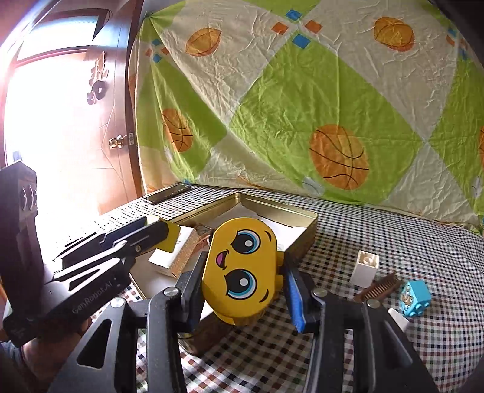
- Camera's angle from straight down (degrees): 69
